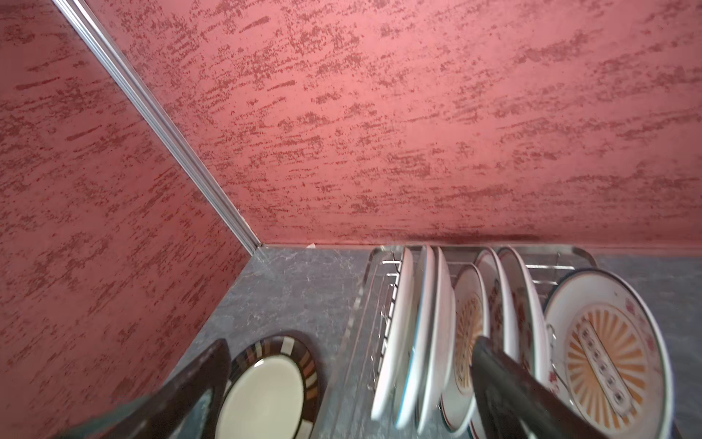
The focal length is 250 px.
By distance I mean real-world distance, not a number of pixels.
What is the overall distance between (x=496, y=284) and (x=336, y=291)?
14.68 inches

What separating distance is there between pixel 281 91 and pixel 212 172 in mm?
352

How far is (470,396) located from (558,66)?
1.213 feet

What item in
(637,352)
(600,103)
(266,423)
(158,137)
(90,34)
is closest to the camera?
(637,352)

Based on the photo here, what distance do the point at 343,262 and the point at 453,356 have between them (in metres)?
0.380

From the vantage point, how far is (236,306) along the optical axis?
0.629m

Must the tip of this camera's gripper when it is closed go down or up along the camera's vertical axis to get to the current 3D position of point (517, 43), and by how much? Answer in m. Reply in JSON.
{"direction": "up", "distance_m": 0.245}

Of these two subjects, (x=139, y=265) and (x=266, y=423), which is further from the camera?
(x=139, y=265)

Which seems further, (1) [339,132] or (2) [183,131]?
(2) [183,131]

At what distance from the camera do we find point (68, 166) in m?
0.461

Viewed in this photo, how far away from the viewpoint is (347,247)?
0.658 m

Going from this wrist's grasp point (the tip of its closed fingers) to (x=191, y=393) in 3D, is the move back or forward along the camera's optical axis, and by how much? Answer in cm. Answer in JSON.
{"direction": "back", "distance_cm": 2.2}

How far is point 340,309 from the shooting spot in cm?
51.8

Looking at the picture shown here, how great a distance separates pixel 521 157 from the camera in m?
0.385

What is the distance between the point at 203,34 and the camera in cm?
42.7

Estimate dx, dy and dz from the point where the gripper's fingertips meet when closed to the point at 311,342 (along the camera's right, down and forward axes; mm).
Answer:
(-68, 186, 389)

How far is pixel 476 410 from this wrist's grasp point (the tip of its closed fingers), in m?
0.212

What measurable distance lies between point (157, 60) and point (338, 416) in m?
0.701

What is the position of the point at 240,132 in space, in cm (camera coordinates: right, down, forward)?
(-23.4, -16.7, 54.4)

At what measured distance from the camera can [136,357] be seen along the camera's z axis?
543 mm

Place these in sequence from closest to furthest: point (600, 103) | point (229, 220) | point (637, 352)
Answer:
point (637, 352), point (600, 103), point (229, 220)

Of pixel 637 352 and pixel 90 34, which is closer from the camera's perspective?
pixel 637 352

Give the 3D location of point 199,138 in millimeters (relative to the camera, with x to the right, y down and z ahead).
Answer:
(-362, -171, 605)

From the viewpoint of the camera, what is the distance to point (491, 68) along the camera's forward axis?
325 millimetres

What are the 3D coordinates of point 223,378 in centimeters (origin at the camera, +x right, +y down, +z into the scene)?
(-4.5, 5.7, 9.1)

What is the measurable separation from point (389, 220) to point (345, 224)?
118 millimetres

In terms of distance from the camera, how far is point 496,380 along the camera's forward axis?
7.9 cm
